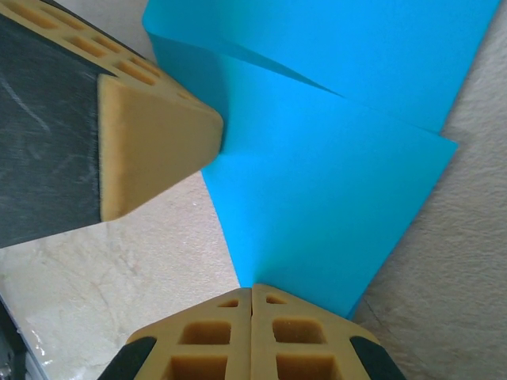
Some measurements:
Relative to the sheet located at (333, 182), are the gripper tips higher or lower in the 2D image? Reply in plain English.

The gripper tips are lower in the 2D image.

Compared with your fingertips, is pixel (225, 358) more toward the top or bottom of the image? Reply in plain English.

Pixel (225, 358) is closer to the bottom edge than the fingertips.

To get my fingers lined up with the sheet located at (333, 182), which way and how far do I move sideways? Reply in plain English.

It comes to 0.020 meters right.

